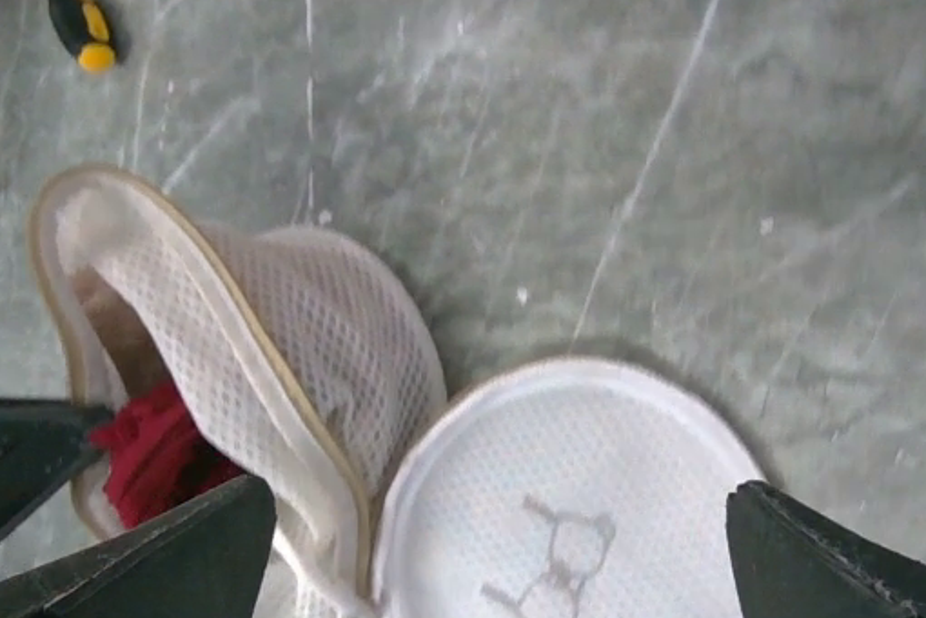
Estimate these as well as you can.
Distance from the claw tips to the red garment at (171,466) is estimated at 178 millimetres.
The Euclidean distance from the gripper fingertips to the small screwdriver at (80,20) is 404 millimetres.
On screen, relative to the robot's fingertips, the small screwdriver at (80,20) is higher.
